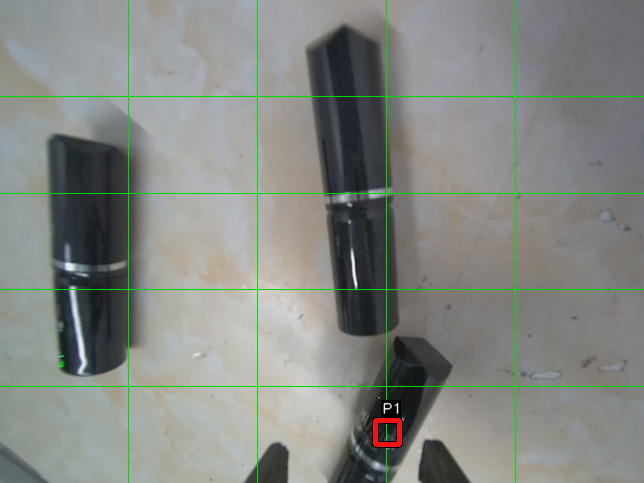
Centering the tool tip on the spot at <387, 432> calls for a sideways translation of 1.1 centimeters right.
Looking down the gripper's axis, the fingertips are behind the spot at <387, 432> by 0.8 centimeters.
